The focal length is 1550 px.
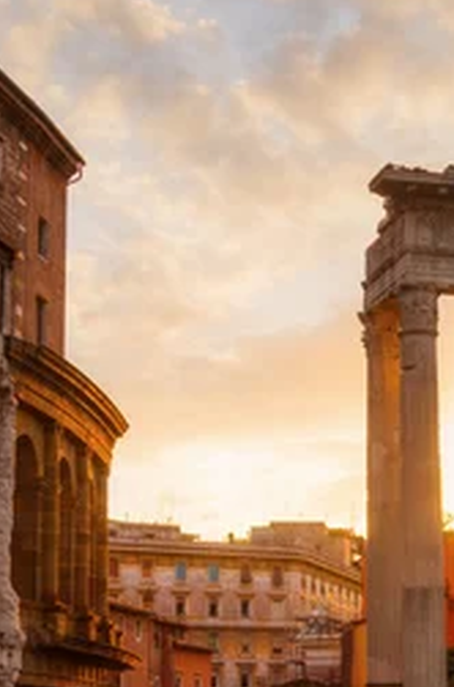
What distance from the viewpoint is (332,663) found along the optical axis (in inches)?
2676

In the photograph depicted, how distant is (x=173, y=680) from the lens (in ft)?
234

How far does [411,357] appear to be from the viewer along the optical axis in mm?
29448

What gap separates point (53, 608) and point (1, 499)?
12.1 ft

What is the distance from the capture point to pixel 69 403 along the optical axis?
38188mm

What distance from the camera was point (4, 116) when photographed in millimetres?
36437

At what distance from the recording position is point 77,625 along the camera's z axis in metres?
38.4

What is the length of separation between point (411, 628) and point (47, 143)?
16.7 metres

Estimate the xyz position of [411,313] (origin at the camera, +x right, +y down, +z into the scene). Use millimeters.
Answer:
(3535, -574, 29599)

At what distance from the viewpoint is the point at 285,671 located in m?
78.4

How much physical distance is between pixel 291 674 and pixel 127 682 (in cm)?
894

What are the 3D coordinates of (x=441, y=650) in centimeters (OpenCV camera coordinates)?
(395, 564, 2802)

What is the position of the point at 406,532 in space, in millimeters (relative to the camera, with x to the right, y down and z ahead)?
(3342, 3520, 28592)

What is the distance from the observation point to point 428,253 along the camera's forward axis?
29693 millimetres

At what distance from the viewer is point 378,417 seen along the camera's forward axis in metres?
31.5
